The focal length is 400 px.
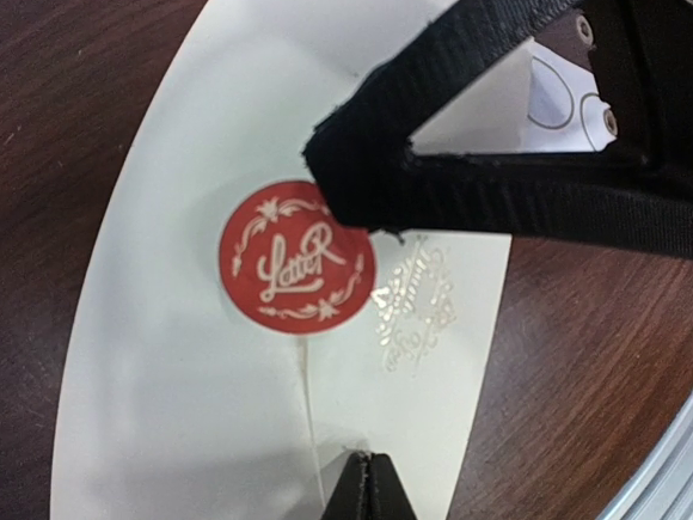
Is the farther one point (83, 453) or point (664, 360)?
point (664, 360)

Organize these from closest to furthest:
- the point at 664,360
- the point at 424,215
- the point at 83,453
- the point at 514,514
the point at 424,215, the point at 83,453, the point at 514,514, the point at 664,360

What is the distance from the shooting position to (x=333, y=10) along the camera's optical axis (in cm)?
11.4

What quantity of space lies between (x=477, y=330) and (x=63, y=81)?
143mm

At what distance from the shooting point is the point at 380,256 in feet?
0.347

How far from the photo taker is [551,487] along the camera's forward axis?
4.31 inches

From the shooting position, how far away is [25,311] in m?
0.082

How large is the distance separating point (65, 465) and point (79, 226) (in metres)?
0.063

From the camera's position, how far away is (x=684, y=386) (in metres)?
0.132

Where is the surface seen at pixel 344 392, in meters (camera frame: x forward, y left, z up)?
(0.099, 0.001, -0.034)

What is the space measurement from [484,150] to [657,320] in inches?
4.14

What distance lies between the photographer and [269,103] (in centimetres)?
10.4

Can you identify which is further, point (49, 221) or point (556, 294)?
point (556, 294)

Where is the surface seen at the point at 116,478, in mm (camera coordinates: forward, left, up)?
(81, 59, -55)

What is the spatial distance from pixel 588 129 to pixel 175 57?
0.149 metres

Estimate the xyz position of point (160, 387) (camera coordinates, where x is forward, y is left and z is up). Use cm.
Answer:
(8.8, 4.6, -3.1)

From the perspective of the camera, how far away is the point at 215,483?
0.286 ft

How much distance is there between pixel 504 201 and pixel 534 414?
0.088 m

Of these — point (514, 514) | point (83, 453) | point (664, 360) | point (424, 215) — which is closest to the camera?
point (424, 215)

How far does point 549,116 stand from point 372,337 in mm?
103

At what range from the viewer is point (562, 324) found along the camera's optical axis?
11.8cm

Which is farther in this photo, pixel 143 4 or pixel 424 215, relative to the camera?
pixel 143 4

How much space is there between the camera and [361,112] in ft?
0.180
